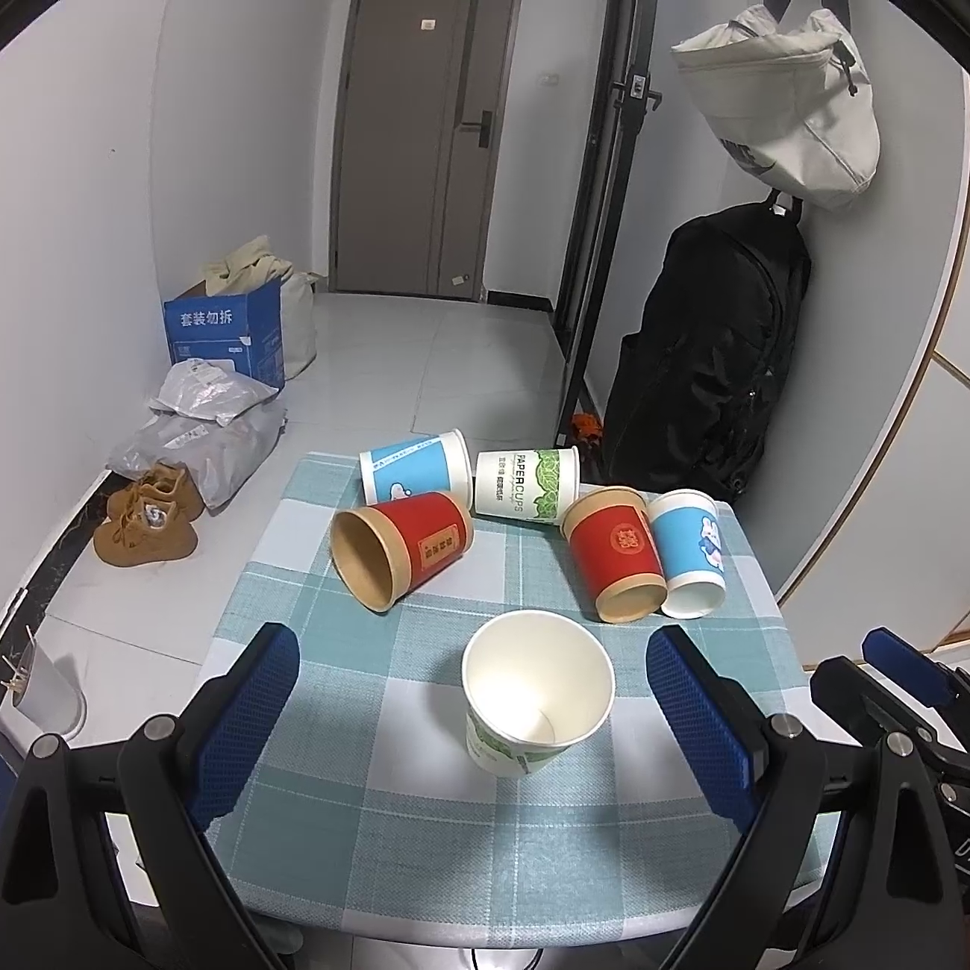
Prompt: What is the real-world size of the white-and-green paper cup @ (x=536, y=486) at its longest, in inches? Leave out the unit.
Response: 3.2

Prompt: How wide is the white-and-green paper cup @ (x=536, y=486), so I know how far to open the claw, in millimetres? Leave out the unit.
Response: 56

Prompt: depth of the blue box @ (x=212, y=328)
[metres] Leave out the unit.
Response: 1.037

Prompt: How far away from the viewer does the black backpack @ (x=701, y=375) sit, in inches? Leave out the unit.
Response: 18.5

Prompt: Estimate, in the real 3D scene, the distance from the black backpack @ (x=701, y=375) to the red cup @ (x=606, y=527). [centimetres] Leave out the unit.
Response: 28.4

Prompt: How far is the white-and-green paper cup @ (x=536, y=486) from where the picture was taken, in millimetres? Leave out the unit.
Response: 357

